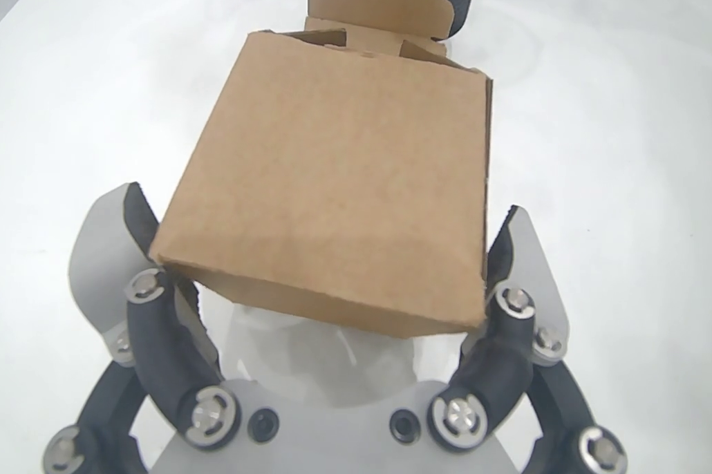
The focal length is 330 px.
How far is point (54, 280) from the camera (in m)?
0.15
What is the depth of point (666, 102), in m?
0.20
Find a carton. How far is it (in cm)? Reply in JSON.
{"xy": [338, 168], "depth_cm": 8.6}
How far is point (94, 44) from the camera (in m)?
0.22
